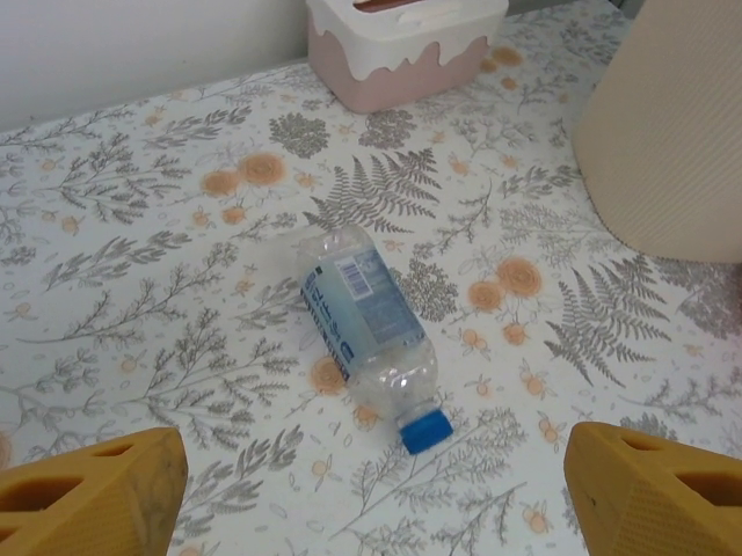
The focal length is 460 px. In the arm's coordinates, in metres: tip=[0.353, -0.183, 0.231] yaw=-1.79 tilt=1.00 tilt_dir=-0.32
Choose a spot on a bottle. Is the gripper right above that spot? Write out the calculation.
Bottle: pixel (369, 319)
Where the gripper would land: (323, 519)
Gap right in the image ≈ 0.023 m
Gap up in the image ≈ 0.114 m
Image right, in the arm's axes = (cos(yaw), sin(yaw)) = (cos(-1.79), sin(-1.79)) = (-0.217, -0.976)
Image up, in the arm's axes = (-sin(yaw), cos(yaw)) = (0.976, -0.217)
Move = gap right × image right + gap up × image up = 0.023 × (-0.217, -0.976) + 0.114 × (0.976, -0.217) = (0.106, -0.047) m
New position = tip + move = (0.353, -0.183) + (0.106, -0.047) = (0.459, -0.230) m
Distance to move = √(0.106² + (-0.047)²) = 0.116 m
Lined up (within 0.02 m)? 0.116 ≥ 0.02, so no
